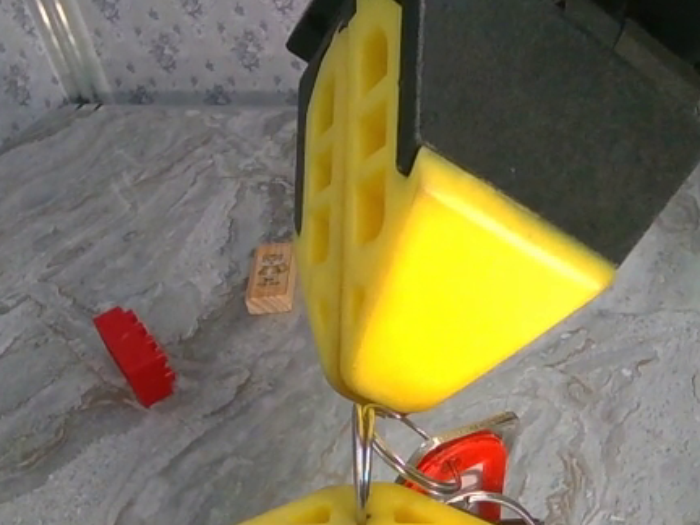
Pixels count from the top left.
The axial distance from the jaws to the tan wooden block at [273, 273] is 33.3cm.
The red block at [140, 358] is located 30.4cm from the end effector's fingertips.
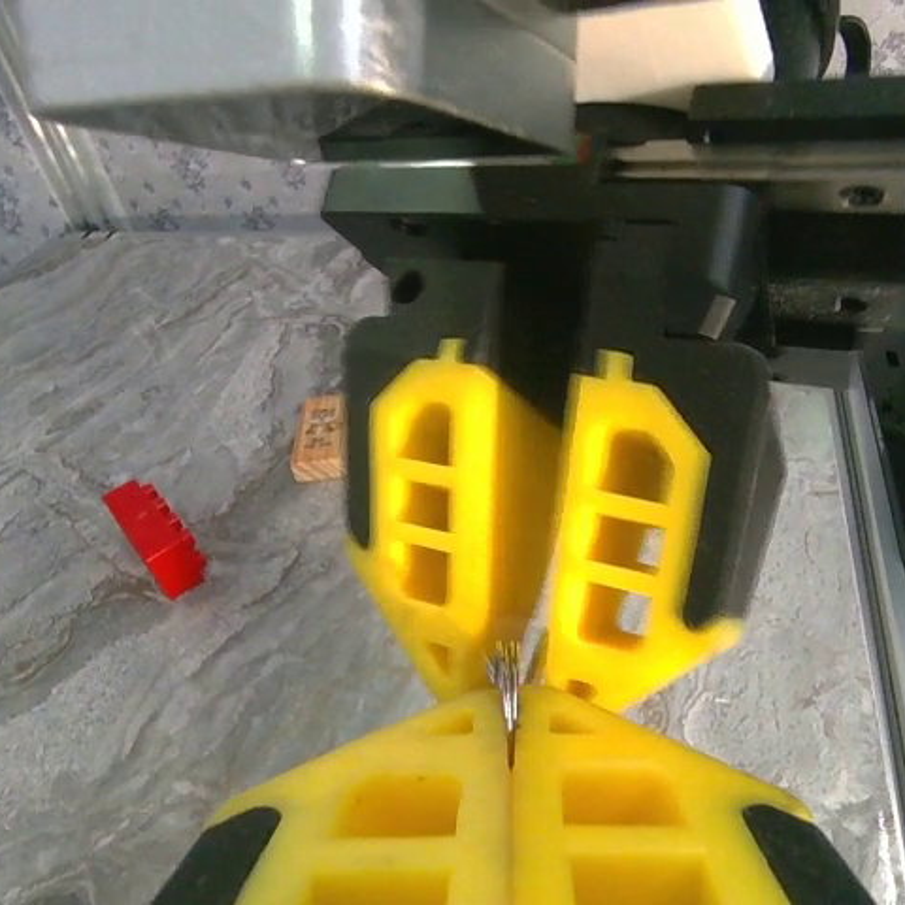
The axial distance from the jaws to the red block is 24.0cm.
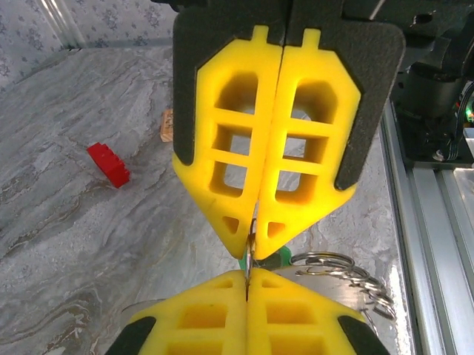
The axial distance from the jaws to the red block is 25.8cm.
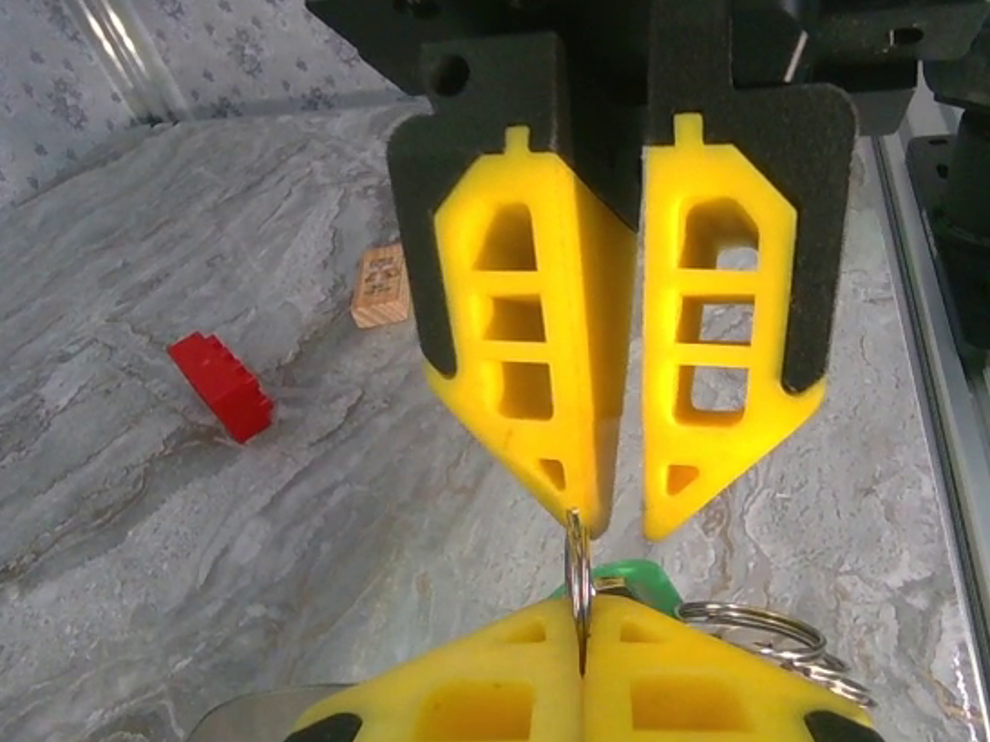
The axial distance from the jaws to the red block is 24.6cm.
